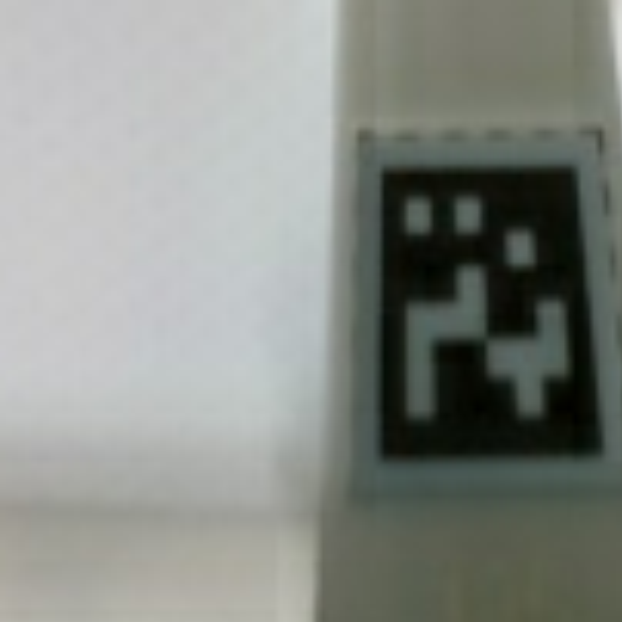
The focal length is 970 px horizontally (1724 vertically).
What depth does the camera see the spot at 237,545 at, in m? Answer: 0.250 m
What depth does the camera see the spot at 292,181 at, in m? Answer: 0.225 m
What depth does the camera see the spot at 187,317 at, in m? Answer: 0.237 m
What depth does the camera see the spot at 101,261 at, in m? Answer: 0.231 m
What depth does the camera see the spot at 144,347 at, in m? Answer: 0.239 m
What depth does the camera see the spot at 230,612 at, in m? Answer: 0.239 m
